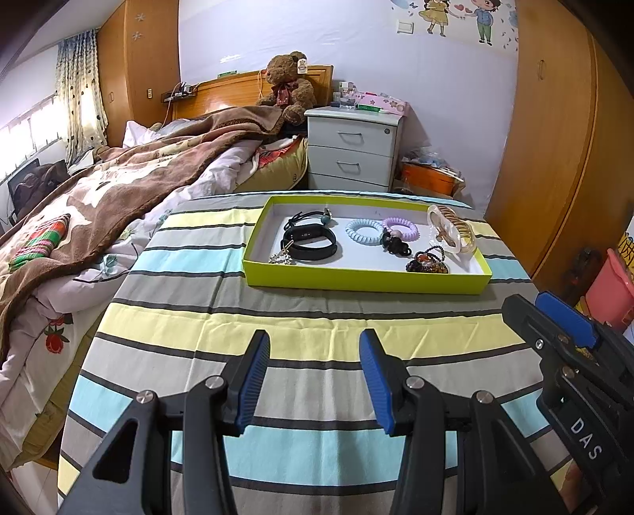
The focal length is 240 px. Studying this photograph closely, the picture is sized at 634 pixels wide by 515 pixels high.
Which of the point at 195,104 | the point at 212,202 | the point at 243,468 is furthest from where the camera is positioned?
the point at 195,104

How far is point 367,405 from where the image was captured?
0.164 metres

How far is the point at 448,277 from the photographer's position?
22.5 centimetres

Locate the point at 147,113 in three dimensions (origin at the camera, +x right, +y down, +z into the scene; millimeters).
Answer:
(-1362, -1313, 1328)

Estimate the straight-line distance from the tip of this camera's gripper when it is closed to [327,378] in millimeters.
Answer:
72

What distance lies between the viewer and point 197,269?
0.891 ft

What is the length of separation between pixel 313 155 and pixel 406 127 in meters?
0.615

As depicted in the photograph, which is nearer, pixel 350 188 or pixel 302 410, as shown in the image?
pixel 302 410

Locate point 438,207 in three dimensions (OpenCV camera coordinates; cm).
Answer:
(17.1, -8.9, 29.5)

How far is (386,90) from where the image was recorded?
40.97 inches

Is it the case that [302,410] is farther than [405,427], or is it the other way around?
[302,410]

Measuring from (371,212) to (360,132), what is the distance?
72.5cm

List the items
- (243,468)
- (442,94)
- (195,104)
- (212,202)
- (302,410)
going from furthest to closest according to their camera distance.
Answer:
(195,104) → (442,94) → (212,202) → (302,410) → (243,468)

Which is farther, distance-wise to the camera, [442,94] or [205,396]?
[442,94]

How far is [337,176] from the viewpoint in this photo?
3.438 ft

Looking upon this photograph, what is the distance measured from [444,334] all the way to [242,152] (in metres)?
0.856

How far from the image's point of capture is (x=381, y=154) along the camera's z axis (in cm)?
90.2

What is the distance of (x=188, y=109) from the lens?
1490 millimetres

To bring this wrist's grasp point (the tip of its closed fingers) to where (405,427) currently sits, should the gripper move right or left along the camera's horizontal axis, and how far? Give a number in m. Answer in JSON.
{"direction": "right", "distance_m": 0.029}

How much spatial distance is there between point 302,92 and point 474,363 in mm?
1223

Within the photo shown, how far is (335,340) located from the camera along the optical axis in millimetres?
207

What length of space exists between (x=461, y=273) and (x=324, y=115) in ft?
2.951

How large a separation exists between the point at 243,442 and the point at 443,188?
1.303m

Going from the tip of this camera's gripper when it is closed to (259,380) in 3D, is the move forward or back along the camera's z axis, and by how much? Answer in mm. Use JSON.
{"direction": "back", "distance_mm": 36}

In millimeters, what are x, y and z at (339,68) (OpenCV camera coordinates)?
(152, -1191, 1043)

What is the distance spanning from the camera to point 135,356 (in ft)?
0.598

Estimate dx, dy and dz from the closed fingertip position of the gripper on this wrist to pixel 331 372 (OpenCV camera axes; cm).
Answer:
(1.5, 4.6, 5.5)
